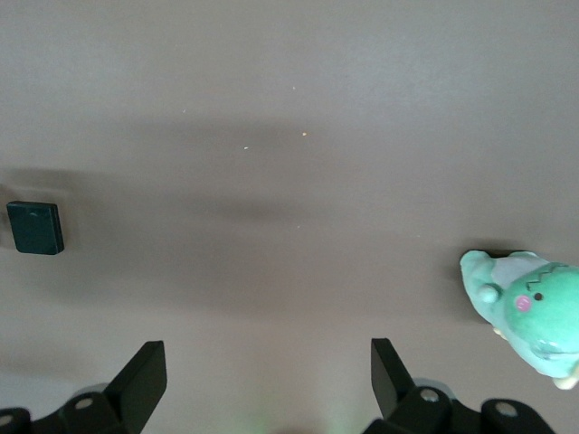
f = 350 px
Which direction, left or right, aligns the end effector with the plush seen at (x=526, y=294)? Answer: Right
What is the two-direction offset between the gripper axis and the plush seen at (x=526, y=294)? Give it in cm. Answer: Right: 26.4 cm, down: 4.6 cm
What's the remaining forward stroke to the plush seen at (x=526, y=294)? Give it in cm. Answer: Approximately 20.2 cm
